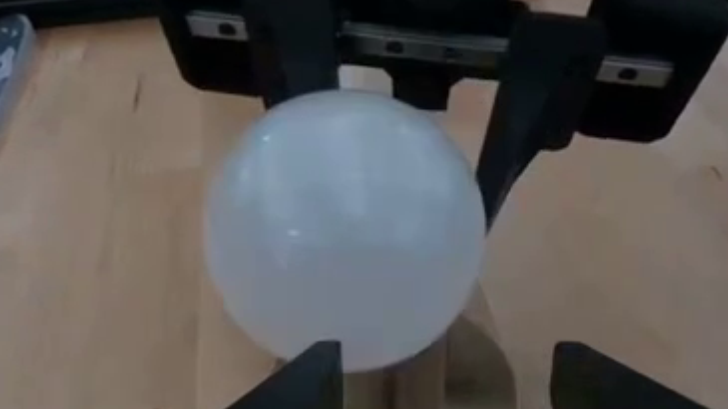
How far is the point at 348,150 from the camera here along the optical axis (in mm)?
134

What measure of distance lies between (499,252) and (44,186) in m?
0.244

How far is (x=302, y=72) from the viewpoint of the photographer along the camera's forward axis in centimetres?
21.3

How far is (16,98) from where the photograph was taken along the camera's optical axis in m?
0.421

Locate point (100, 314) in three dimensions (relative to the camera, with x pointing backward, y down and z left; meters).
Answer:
(-0.288, 0.049, 0.117)

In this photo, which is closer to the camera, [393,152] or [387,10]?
[393,152]

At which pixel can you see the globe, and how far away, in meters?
(346, 222), 0.130 meters

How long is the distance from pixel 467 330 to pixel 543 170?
0.427 feet

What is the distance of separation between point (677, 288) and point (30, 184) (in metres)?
0.335

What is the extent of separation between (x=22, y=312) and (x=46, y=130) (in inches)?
5.57

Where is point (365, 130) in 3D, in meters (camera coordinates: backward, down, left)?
(-0.136, -0.015, -0.001)

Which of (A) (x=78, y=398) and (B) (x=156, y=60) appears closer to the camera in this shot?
(A) (x=78, y=398)

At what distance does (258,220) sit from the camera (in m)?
0.132

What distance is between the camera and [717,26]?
0.202 metres

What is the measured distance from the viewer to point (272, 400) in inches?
3.14

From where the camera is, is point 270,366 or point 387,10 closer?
point 387,10

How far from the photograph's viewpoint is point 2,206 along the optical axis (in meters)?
0.346

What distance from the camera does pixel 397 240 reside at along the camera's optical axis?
0.131 m
